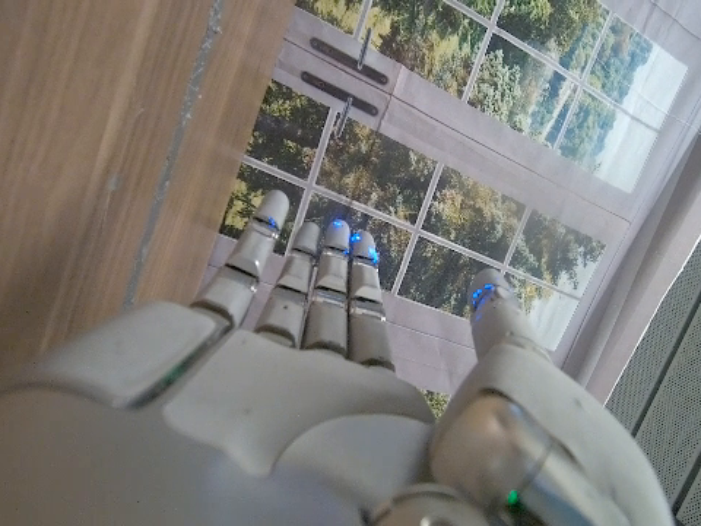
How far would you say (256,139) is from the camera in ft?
1.70

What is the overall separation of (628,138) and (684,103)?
0.418 ft

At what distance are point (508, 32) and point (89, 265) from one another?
25.10 inches

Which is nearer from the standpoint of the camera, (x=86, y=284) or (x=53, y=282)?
(x=53, y=282)

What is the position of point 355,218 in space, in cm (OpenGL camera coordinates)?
(1.1, 6.9, -55.7)

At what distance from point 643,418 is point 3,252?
1574 millimetres

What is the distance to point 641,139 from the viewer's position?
0.59 m

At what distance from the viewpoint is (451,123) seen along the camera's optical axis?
0.55 meters

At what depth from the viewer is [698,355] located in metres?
0.98

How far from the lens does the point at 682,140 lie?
601mm

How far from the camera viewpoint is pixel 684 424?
3.110ft

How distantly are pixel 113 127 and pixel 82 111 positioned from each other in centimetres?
2.6

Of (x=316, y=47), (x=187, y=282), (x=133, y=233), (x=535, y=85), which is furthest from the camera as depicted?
(x=535, y=85)

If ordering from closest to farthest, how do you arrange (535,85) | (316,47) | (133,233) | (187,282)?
(133,233), (187,282), (316,47), (535,85)

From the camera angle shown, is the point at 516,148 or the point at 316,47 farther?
the point at 516,148

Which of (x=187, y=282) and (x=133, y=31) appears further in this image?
(x=187, y=282)

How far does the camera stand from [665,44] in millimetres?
563

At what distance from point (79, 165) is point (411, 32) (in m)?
0.51

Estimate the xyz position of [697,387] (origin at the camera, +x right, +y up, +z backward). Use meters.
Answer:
(1.123, -0.373, -0.953)

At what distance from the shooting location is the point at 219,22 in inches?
10.47

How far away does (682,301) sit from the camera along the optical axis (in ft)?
3.53

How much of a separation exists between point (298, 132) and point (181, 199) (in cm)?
25.5

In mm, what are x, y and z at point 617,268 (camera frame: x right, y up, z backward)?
(560, -10, -641)
